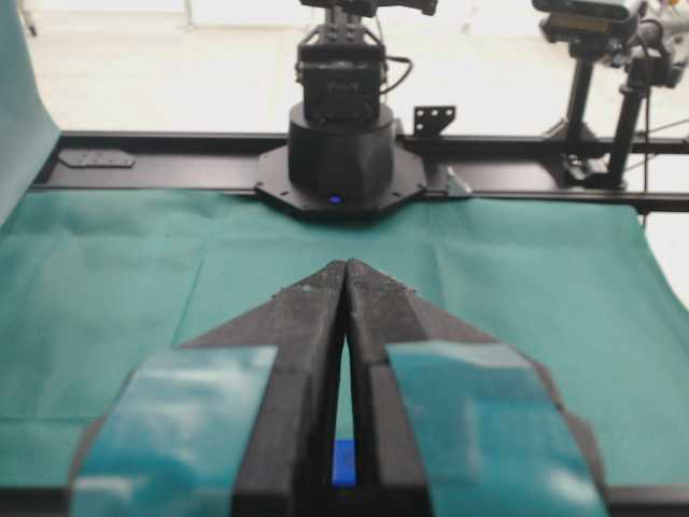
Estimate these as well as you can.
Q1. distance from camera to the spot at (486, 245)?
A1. ~28.5 in

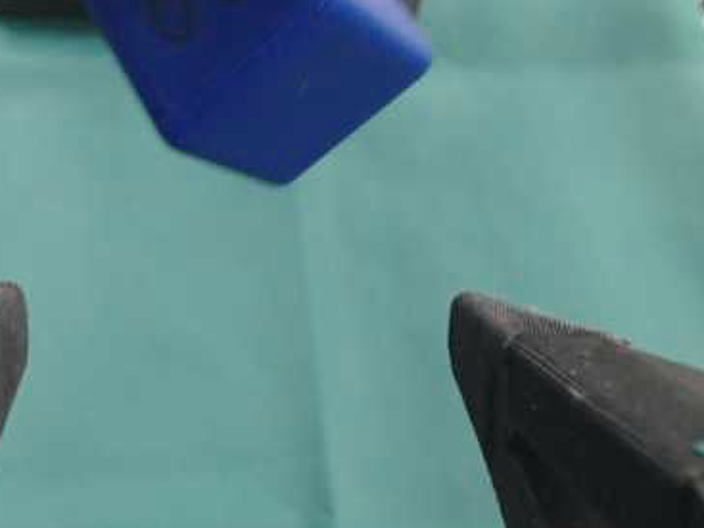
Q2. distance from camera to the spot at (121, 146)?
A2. ~22.5 in

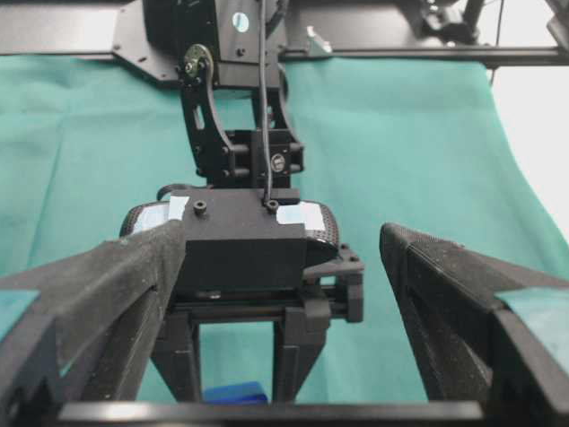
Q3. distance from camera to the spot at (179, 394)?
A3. ~10.3 in

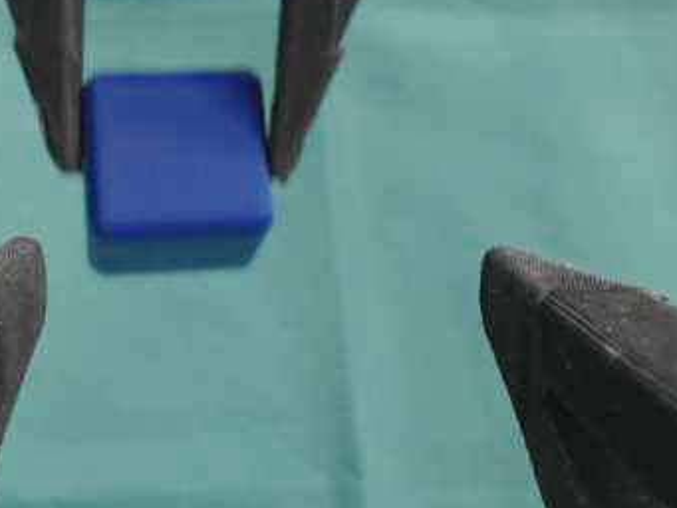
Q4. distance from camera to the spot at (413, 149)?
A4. ~22.4 in

